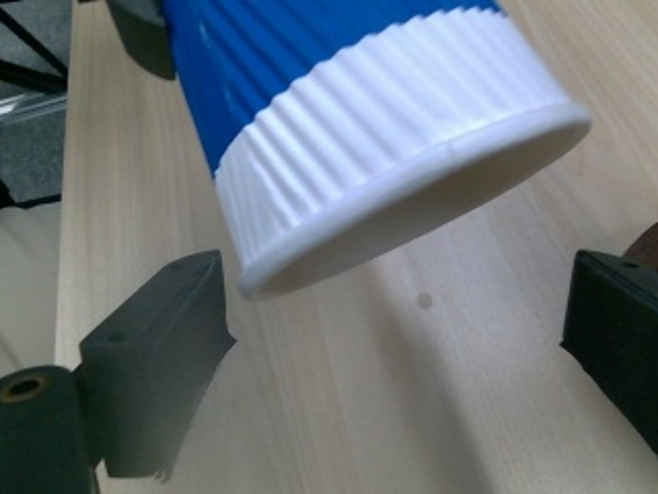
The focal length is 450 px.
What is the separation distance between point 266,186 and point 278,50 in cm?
2.0

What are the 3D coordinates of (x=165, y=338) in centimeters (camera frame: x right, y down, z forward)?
(-2.3, 1.3, 6.6)

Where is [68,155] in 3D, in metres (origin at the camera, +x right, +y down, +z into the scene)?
(-0.134, -0.048, 0.238)

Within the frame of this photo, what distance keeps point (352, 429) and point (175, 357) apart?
105 mm

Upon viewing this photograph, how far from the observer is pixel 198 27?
0.077 m

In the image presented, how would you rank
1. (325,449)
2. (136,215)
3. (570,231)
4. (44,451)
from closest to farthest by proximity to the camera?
(44,451) < (325,449) < (570,231) < (136,215)

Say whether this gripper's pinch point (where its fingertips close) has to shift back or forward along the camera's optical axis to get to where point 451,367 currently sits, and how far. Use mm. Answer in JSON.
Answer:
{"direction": "forward", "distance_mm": 50}

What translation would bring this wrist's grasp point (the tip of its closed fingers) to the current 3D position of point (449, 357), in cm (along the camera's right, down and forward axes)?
(3.0, 3.2, 5.2)

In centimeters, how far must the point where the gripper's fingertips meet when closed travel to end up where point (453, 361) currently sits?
6.8

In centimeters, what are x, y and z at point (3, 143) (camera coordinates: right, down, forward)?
(-76.4, -24.5, 108.7)

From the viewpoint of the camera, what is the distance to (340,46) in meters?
0.063

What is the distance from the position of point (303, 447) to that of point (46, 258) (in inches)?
8.58

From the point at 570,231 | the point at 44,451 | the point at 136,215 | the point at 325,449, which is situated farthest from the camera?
the point at 136,215

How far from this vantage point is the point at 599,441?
0.144 m

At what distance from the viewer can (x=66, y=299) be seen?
0.650 feet

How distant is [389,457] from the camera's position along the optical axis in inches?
5.94

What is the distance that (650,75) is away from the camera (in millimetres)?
213

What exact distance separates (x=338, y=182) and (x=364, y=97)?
12 millimetres

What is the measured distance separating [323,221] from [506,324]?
0.129 metres

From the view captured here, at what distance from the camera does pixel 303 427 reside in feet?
0.524

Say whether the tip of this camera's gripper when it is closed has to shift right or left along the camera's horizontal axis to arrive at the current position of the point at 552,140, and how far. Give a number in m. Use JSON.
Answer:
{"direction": "right", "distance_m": 0.020}

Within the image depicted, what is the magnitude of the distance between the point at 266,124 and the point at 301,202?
14 millimetres

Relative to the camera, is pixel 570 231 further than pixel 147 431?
Yes

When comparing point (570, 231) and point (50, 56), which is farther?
point (50, 56)

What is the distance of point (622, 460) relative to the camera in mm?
140

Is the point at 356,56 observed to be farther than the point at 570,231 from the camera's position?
No

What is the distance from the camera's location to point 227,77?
0.239 ft
